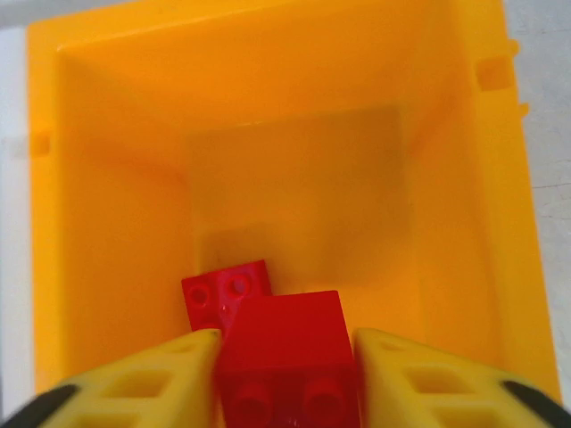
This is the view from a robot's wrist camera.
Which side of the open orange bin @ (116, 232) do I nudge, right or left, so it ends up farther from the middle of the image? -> right
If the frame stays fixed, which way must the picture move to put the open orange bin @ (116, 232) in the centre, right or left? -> right
